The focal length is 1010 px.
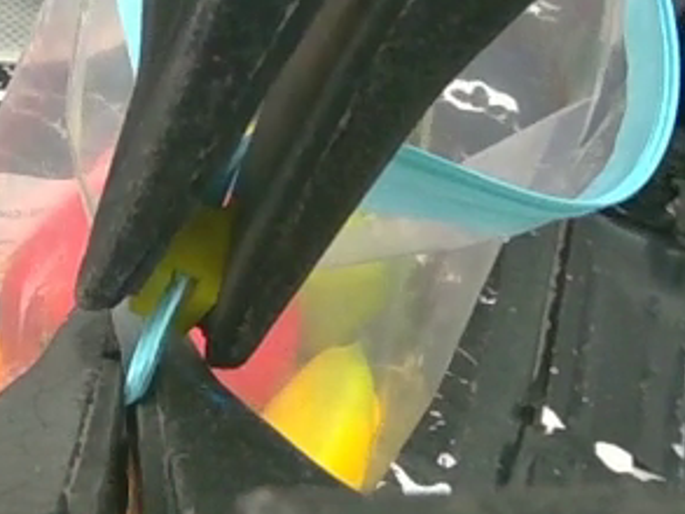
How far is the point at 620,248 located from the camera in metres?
0.523

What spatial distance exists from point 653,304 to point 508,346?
0.083m

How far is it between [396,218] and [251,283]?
58 mm

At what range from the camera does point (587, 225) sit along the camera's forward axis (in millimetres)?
526

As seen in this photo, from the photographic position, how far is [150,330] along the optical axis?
0.107 meters

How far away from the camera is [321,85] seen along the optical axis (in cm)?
9.2

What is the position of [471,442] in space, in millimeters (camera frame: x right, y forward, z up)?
(50, 434, -75)

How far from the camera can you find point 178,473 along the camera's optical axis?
0.081m

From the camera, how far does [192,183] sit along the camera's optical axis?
0.095m

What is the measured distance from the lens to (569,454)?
448 millimetres

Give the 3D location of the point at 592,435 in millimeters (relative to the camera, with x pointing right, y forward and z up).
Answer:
(102, 457, -74)

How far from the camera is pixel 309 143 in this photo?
0.093 meters

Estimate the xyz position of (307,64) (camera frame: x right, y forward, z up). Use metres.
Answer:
(-0.003, 0.094, 0.018)

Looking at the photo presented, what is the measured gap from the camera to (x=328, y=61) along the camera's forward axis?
9.1cm
